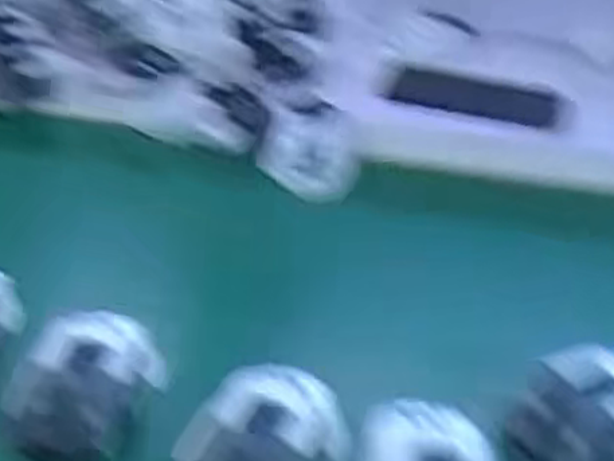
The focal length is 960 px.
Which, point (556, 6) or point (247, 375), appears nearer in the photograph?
point (247, 375)

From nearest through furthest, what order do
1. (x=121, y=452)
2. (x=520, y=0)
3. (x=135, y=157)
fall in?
(x=121, y=452) → (x=135, y=157) → (x=520, y=0)

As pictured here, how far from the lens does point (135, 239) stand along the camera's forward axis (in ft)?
2.891

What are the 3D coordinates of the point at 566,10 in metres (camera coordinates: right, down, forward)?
(0.318, -0.271, 1.194)

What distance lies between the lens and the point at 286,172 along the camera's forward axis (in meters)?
0.778

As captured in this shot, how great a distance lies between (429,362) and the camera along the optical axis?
3.013 ft

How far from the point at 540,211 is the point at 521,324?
0.144 m

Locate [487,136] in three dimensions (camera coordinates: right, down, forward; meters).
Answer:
(0.157, -0.082, 0.847)

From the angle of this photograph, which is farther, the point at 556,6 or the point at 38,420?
the point at 556,6

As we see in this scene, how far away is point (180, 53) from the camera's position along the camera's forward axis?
83.6 centimetres

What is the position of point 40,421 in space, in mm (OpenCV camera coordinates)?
(-145, 104, 519)

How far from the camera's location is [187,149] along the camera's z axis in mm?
803

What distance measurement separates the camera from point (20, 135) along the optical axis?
0.837 meters

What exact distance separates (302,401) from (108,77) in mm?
495

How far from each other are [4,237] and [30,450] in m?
0.437

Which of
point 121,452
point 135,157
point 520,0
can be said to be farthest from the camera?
point 520,0

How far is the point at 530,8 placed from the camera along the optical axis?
3.722ft

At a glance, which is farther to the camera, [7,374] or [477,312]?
[477,312]

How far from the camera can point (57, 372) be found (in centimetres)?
53.3

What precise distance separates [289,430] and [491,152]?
434mm

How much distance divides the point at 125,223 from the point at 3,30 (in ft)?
0.703

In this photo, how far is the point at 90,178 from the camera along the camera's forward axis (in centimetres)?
84.5

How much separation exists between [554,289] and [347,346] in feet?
0.679
